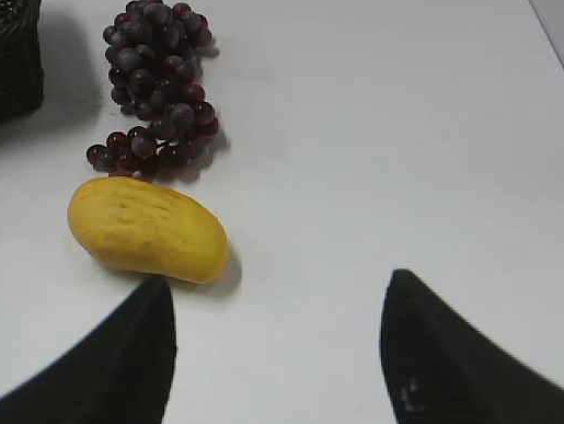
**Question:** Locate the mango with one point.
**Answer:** (146, 229)

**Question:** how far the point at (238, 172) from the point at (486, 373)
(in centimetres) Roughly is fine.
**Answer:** 36

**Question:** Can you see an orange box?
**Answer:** No

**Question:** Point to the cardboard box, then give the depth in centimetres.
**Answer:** Not in view

